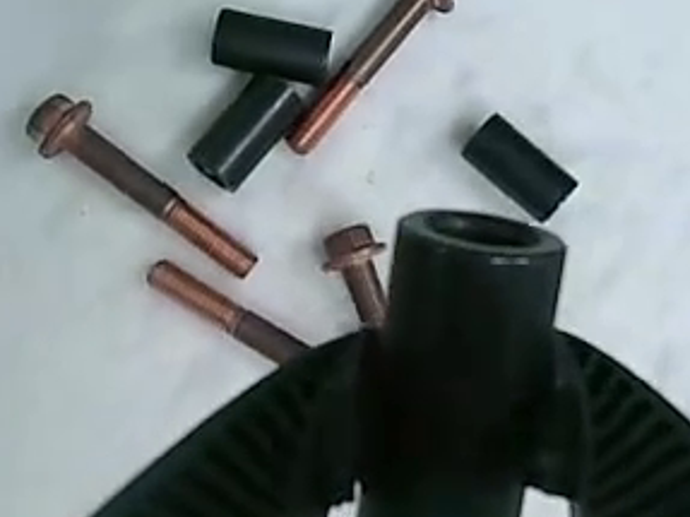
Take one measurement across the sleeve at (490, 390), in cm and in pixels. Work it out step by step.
Real size: about 2.4 cm
Edge pixels: (362, 386), (578, 394)
Apparent size = sqrt((578 - 362)^2 + (394 - 386)^2) = 216 px
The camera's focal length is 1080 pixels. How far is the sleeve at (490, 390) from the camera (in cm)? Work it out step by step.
Depth = focal length * real size / apparent size = 1080 * 2.4 / 216 = 12.0 cm
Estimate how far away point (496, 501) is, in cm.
11.8
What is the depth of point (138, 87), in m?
0.318
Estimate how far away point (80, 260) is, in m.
0.304
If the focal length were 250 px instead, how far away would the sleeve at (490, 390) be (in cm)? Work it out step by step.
Depth = focal length * real size / apparent size = 250 * 2.4 / 216 = 2.8 cm
